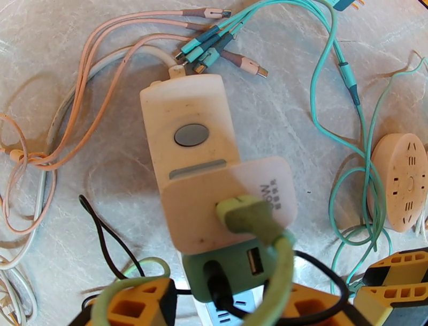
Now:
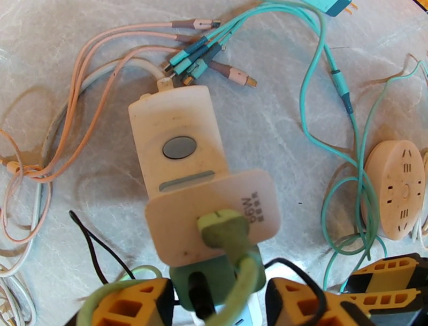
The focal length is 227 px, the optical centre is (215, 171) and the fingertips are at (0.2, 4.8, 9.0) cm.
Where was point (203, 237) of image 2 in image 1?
[226, 221]
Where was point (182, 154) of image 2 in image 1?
[194, 141]
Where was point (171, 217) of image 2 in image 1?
[190, 202]
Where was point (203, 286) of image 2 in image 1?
[221, 275]
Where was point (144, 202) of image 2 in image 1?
[153, 190]
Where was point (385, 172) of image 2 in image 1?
[391, 164]
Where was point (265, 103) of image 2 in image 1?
[275, 92]
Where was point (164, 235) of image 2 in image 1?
[180, 221]
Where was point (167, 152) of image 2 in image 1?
[178, 139]
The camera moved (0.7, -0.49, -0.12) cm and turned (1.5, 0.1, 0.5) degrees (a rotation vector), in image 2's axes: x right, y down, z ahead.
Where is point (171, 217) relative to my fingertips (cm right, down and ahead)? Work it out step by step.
Match in image 1: (190, 202)
Lens distortion: small
With the camera's turn undone = (190, 202) rotated by (-1.5, -0.1, -0.5) degrees = (190, 208)
Parallax in x = 190 - 171 = 19 px
Pixels from centre = 190 - 215 = -25 px
Depth = (focal length * move right - pixels from centre * move ahead) / parallax = (227 * 0.7 - (-25) * (-0.12)) / 19 = (158.9 - 3) / 19 = 155.9 / 19 = 8.2 cm
Right of the camera = (x - centre x) * depth / focal length = (171 - 215) * 8.2 / 227 = -1.6 cm
Down from the camera = (y - centre y) * depth / focal length = (217 - 171) * 8.2 / 227 = 1.7 cm
Offset = (right, down, depth) - fingertips = (-1.6, 1.7, 8.2) - (0.2, 4.8, 9.0) = (-1.8, -3.1, -0.8) cm
Between the fingers? no
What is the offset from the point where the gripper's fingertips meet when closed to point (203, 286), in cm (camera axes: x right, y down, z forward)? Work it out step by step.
Match in image 1: (221, 275)
Lens distortion: too large to triangulate
Estimated depth: about 8.8 cm
Right of the camera: about -0.5 cm
Down from the camera: about 4.9 cm
Offset = (right, down, depth) - fingertips = (-0.5, 4.9, 8.8) - (0.2, 4.8, 9.0) = (-0.7, 0.1, -0.2) cm
Between the fingers? yes
